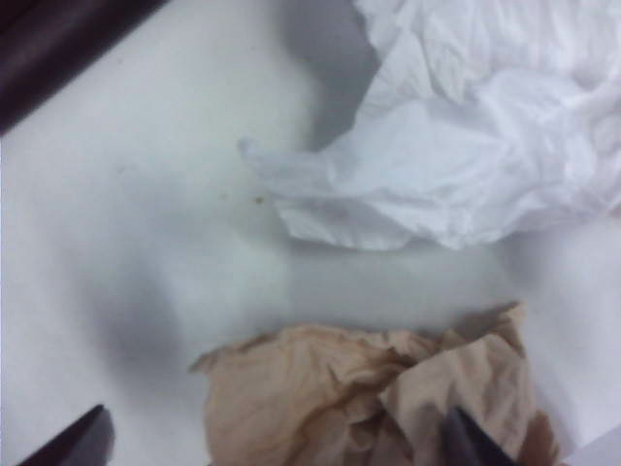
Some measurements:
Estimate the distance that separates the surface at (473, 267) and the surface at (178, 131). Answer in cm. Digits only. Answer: 9.7
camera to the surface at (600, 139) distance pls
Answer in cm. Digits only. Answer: 10.1
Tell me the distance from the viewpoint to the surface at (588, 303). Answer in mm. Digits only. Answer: 129
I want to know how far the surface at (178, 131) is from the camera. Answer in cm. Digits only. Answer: 13.2
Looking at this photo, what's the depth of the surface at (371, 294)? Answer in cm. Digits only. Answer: 13.2
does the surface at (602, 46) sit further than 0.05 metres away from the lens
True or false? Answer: true
